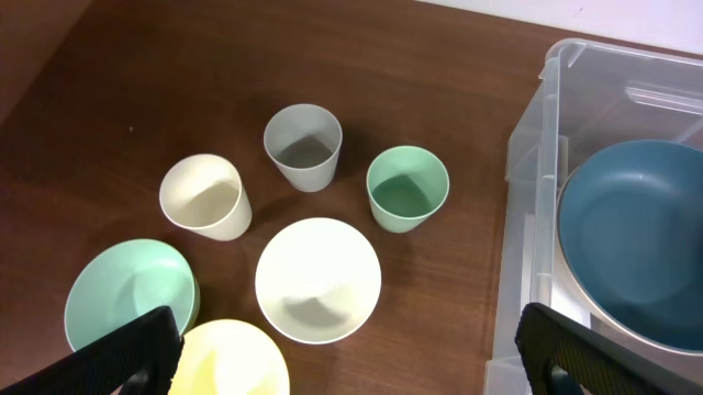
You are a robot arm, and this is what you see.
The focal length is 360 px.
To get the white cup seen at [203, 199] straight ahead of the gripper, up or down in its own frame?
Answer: down
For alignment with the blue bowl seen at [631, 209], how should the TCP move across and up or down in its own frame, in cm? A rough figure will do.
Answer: 32 cm to the right; 12 cm down
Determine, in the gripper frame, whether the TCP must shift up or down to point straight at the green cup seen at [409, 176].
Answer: down
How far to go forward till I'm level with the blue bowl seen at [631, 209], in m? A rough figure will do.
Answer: 0.29 m
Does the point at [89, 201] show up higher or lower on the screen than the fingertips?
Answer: higher
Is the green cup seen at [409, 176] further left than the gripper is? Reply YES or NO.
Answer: NO
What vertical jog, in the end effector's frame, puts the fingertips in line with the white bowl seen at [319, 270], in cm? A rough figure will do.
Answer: 17 cm down
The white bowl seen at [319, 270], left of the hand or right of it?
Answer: left
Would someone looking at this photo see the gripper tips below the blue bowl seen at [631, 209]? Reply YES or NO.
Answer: YES
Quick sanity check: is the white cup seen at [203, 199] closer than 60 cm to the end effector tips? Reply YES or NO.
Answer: YES
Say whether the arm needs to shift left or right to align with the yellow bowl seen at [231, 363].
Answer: left
